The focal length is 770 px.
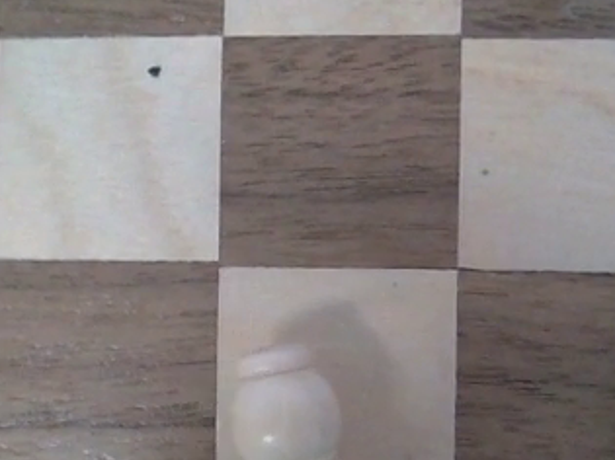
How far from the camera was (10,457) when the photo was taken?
0.099 metres

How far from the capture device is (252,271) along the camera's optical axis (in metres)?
0.099

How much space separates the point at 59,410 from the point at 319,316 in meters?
0.036

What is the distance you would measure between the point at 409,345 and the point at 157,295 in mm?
33

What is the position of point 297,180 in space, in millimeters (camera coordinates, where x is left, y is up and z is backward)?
(1, 6, -100)

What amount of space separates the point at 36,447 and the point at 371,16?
71mm

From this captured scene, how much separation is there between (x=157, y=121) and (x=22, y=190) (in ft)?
0.066

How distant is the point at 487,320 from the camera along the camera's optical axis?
0.096 meters

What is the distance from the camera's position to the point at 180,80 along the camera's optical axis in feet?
0.335

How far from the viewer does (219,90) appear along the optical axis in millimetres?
101

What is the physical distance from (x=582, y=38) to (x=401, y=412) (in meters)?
0.053

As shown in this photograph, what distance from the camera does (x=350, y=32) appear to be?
0.101 metres

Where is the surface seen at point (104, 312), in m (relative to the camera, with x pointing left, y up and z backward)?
(0.027, -0.011, -0.100)

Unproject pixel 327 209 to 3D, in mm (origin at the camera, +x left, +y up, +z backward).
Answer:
(-3, 2, -99)

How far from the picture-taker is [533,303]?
9.6cm

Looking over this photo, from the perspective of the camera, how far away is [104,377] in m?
0.099

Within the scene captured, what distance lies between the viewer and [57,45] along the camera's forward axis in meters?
0.104

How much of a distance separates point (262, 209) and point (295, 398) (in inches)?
1.01
